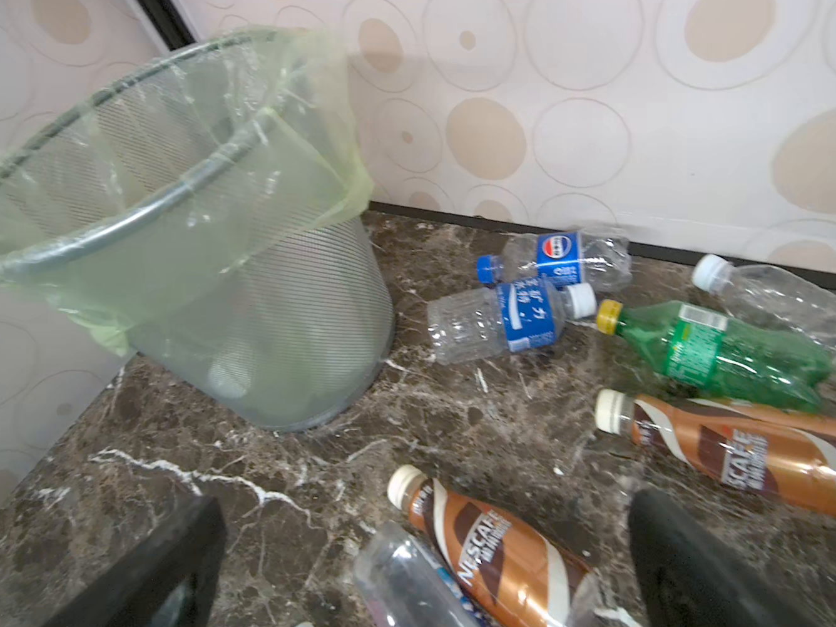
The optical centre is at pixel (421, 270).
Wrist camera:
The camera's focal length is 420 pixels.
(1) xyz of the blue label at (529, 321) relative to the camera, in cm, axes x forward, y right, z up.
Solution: (38.9, 9.5, -4.1)
